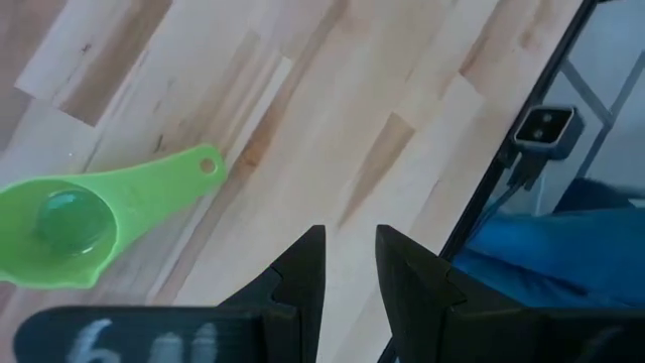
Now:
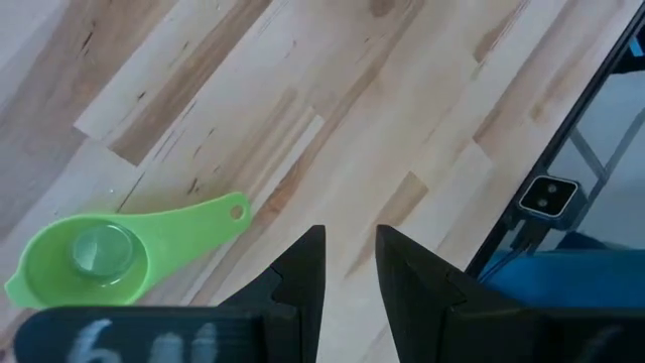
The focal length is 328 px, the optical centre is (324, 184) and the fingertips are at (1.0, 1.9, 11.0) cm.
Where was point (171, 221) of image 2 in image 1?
[135, 178]
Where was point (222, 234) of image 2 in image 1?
[195, 189]
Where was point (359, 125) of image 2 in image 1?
[332, 66]
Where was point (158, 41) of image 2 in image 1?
out of view
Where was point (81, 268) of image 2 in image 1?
[47, 237]
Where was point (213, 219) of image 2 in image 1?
[182, 174]
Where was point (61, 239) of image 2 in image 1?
[21, 205]
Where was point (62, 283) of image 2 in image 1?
[30, 255]
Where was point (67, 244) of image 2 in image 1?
[28, 211]
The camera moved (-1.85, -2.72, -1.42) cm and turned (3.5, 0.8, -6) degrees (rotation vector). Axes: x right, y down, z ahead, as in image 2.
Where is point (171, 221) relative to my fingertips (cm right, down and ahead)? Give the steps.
In image 1: (135, 178)
Lens distortion: small
Without the rotation = (135, 178) rotated by (-3.5, -0.8, 6) degrees = (130, 178)
Disparity in y = 178 - 221 = -43 px
Pixels from centre = 178 - 184 = -6 px
Depth = (focal length * move down - pixels from centre * move ahead) / disparity = (328 * (-2.72) - (-6) * (-1.42)) / (-43) = (-892.16 - 8.52) / (-43) = -900.68 / (-43) = 20.9 cm
Right of the camera = (x - centre x) * depth / focal length = (171 - 324) * 20.9 / 328 = -9.7 cm
Down from the camera = (y - centre y) * depth / focal length = (221 - 184) * 20.9 / 328 = 2.4 cm
Offset = (right, down, depth) - fingertips = (-9.7, 2.4, 20.9) - (1.0, 1.9, 11.0) = (-10.7, 0.5, 9.9) cm
Between the fingers? no
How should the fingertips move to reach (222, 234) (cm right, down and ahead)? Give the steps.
In image 1: (195, 189)
Lens distortion: small
Without the rotation = (195, 189) rotated by (-3.5, -0.8, 6) degrees = (189, 195)
Disparity in y = 195 - 234 = -39 px
Pixels from centre = 195 - 184 = 11 px
Depth = (focal length * move down - pixels from centre * move ahead) / disparity = (328 * (-2.72) - 11 * (-1.42)) / (-39) = (-892.16 - (-15.62)) / (-39) = -876.54 / (-39) = 22.5 cm
Right of the camera = (x - centre x) * depth / focal length = (222 - 324) * 22.5 / 328 = -7.0 cm
Down from the camera = (y - centre y) * depth / focal length = (234 - 184) * 22.5 / 328 = 3.4 cm
Offset = (right, down, depth) - fingertips = (-7.0, 3.4, 22.5) - (1.0, 1.9, 11.0) = (-8.0, 1.5, 11.5) cm
Between the fingers? no
